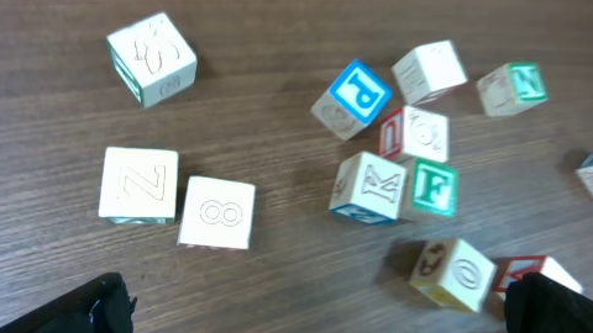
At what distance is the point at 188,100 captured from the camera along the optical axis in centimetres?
22.2

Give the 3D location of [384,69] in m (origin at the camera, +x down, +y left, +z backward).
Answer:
(-0.065, -0.060, -0.265)

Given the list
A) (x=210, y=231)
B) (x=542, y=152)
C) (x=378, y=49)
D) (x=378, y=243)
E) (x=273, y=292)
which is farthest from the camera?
(x=542, y=152)

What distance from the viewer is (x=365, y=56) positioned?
0.864ft

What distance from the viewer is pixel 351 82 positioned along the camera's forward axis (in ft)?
0.716

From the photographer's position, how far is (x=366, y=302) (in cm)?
22.4

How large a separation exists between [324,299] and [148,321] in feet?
0.286

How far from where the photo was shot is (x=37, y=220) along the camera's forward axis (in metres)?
0.189

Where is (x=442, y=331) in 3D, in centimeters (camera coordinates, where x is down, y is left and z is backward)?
(9.7, -8.7, -23.4)

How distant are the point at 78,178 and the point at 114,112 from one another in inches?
1.44

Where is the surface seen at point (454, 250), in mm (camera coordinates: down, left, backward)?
(46, -86, -213)

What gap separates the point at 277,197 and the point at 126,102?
93mm

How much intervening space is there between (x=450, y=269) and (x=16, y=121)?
0.745 ft

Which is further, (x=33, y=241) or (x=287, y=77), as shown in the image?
(x=287, y=77)

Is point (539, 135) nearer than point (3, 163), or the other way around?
point (3, 163)

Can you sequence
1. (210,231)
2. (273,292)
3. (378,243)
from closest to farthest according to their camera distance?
(210,231), (273,292), (378,243)

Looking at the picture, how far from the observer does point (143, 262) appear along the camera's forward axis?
7.77 inches

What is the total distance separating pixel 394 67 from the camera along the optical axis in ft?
0.856

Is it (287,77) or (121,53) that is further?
(287,77)

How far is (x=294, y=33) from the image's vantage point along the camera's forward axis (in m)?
0.252

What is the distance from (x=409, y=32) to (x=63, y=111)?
0.725 ft

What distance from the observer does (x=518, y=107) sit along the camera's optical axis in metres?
0.271

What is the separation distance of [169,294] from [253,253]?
1.74 inches
